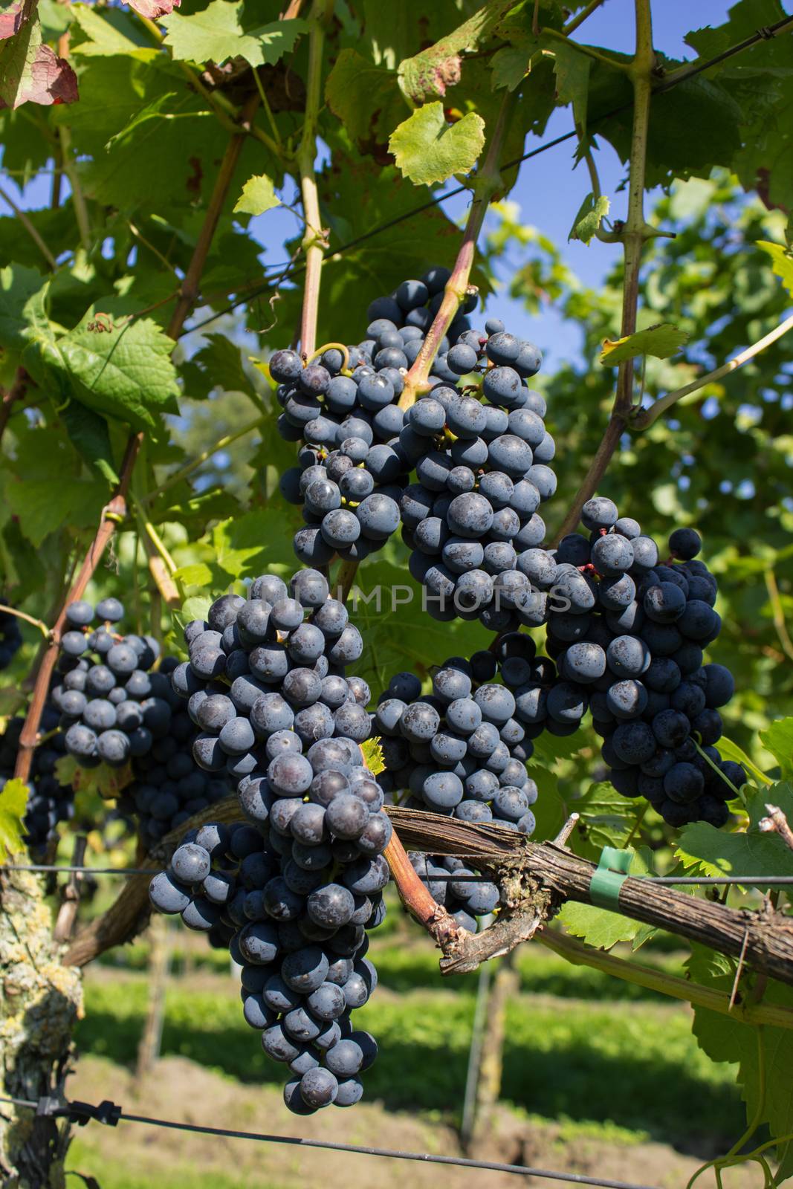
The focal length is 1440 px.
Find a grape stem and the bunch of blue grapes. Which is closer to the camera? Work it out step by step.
Grape stem: pixel (127, 467), depth ≈ 68.1 cm
Bunch of blue grapes: pixel (287, 826), depth ≈ 46.0 cm
Comparison: 46.0 < 68.1
Closer: bunch of blue grapes
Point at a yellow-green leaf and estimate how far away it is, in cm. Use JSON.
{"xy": [436, 144], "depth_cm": 56.3}
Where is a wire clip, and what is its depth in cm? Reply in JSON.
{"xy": [79, 1111], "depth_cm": 61.1}
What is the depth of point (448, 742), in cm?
51.2
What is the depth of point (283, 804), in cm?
46.2
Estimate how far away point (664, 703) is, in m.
0.52
